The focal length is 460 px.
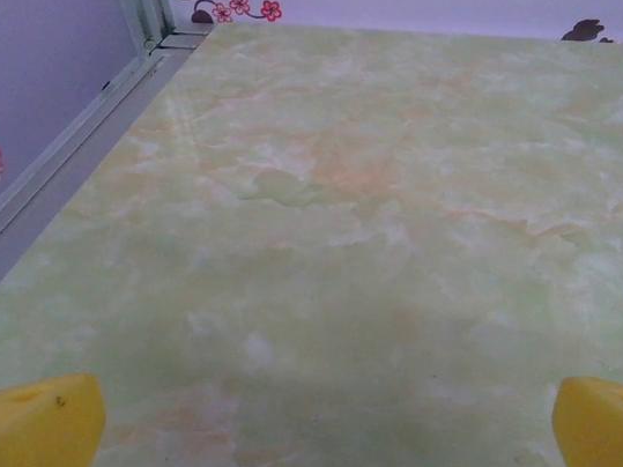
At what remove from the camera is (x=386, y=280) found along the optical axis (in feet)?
0.683

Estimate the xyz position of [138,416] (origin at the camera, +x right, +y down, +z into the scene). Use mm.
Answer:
(-65, 69, 171)

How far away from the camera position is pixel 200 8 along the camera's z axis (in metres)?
0.446

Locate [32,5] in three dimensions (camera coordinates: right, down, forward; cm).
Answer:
(-20.3, -16.6, 33.0)

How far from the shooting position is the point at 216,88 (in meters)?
0.333

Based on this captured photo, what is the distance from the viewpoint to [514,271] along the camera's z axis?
207 mm

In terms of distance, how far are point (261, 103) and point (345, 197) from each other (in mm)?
112

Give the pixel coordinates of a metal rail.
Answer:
(57, 148)

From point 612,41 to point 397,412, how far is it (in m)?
0.395

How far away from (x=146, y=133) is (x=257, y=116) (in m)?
0.073

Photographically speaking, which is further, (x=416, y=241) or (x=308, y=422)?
(x=416, y=241)

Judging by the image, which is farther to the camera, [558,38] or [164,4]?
[164,4]

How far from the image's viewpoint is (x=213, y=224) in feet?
0.779

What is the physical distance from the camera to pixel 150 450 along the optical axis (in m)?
0.163

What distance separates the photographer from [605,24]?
379 millimetres

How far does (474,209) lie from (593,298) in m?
0.069

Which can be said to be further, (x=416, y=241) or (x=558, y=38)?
(x=558, y=38)

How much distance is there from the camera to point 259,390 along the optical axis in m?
0.176
